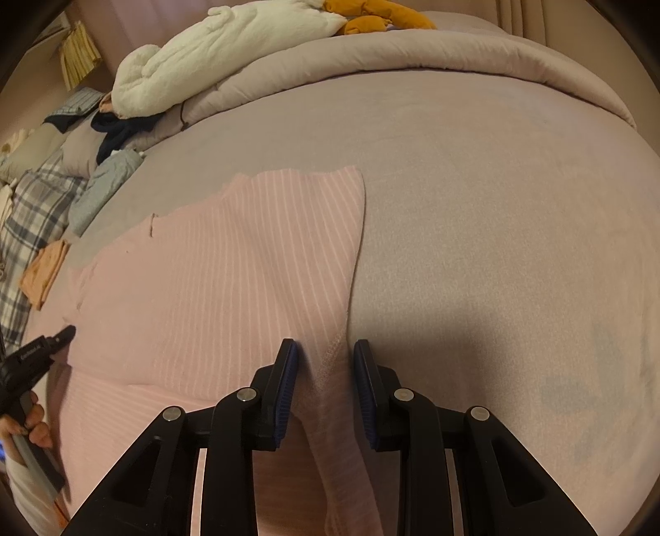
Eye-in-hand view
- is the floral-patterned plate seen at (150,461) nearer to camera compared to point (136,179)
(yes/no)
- There isn't a floral-patterned plate in this view.
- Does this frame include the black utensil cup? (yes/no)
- No
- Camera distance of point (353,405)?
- The z-distance from the camera to point (353,405) is 9.1 cm.
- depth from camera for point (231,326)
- The camera depth at point (231,326) is 12.2 cm.
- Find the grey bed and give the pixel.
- (495,214)
